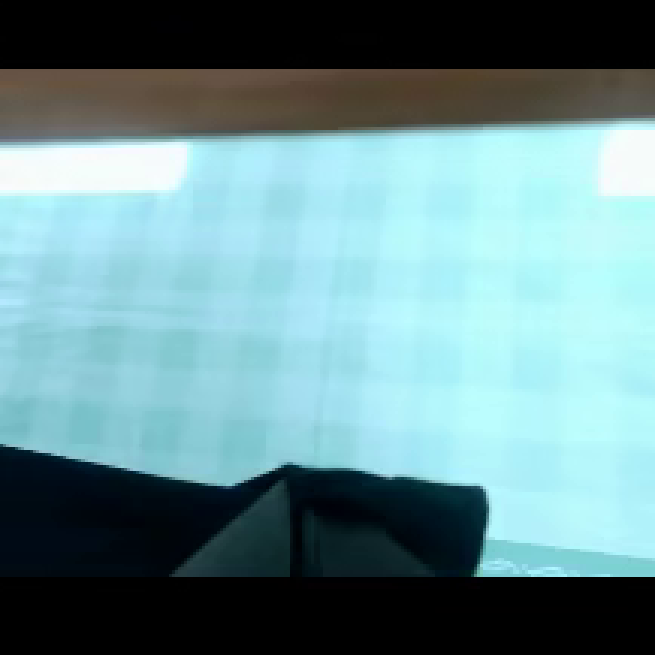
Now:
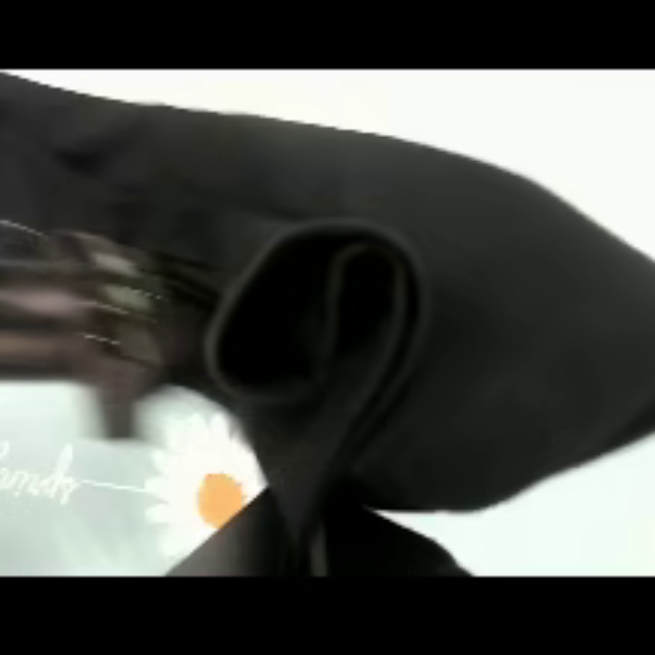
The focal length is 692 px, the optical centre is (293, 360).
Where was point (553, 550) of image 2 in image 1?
out of view
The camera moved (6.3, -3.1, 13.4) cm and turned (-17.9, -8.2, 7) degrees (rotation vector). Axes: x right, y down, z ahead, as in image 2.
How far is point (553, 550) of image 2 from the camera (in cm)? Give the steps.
In image 1: out of view, so can't triangulate
Estimated depth ~ 40.1 cm
